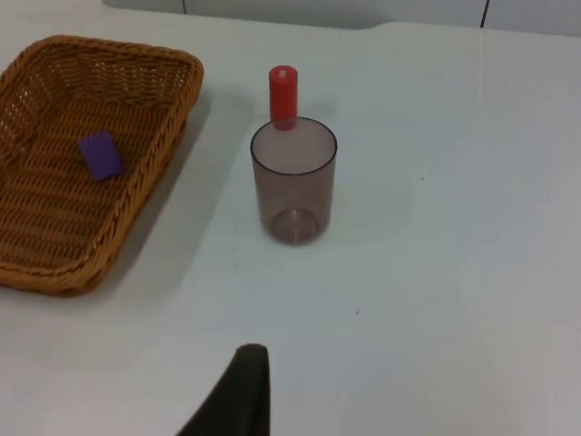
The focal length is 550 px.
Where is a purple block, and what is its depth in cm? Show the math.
Location: (99, 154)
Opposite edges: (92, 134), (112, 177)
Apparent size = sqrt((112 - 92)^2 + (177 - 134)^2) = 47 px
True size: about 4.4 cm
Distance = focal length * true size / apparent size = 550 * 4.4 / 47 = 51.5 cm
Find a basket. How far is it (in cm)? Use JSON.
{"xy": [154, 173], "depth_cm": 48.4}
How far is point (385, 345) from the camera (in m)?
0.426
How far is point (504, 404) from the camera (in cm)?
39.5
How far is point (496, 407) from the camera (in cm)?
39.4
